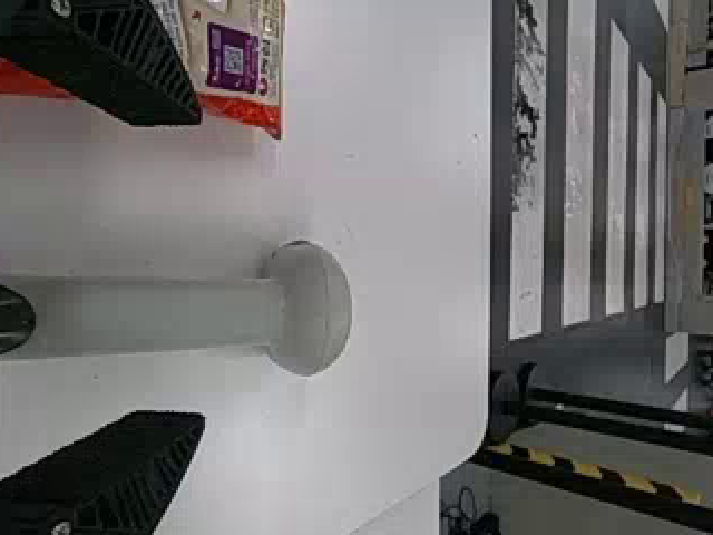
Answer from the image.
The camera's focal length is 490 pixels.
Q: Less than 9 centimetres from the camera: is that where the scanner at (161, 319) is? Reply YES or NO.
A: NO.
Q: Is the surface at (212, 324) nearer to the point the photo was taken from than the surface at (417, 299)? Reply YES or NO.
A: YES.
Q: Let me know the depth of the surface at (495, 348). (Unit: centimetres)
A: 217.0 centimetres.
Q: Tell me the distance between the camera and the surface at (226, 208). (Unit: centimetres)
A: 27.2 centimetres.
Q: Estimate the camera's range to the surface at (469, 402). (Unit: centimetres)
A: 47.8 centimetres.
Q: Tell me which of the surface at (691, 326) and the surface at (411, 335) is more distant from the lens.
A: The surface at (691, 326).
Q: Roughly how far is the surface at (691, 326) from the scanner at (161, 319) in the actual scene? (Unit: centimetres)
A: 646.0 centimetres.
